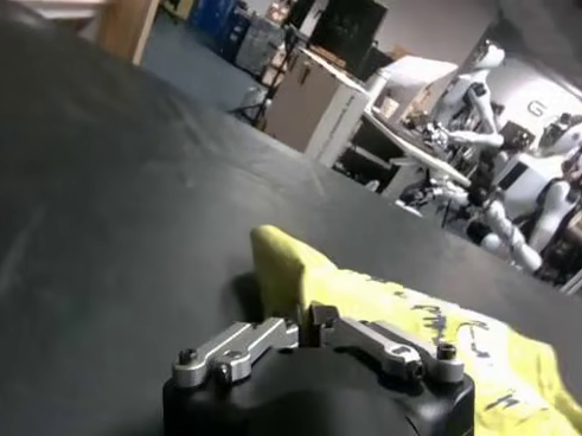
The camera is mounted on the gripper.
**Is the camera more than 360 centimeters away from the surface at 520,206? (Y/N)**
N.

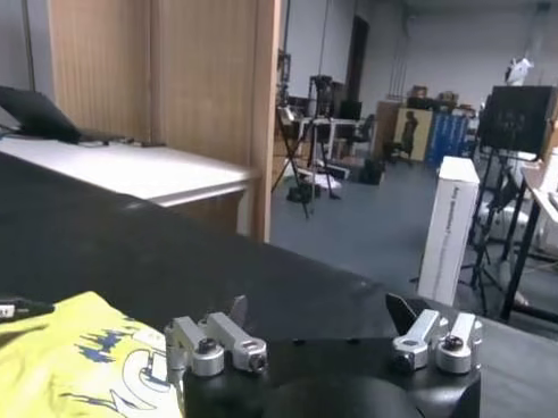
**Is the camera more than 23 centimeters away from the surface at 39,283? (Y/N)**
Y.

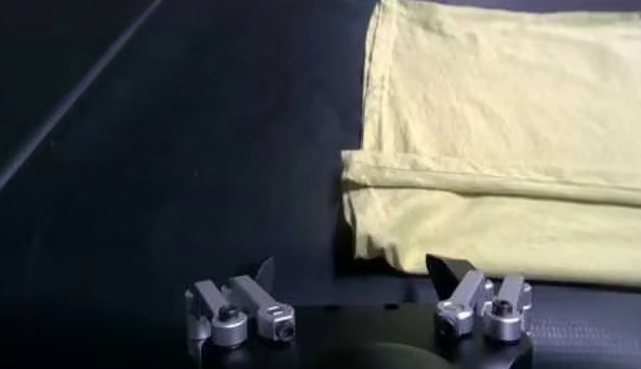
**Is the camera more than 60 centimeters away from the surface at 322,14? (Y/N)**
N.

